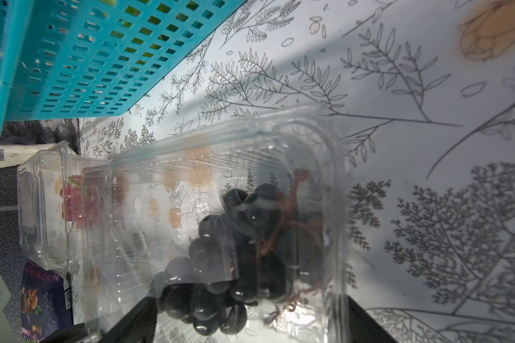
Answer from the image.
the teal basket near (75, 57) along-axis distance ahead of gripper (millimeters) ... 101
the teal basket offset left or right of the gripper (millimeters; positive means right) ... -115
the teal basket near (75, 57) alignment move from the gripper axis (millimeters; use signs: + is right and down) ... (-115, -99)
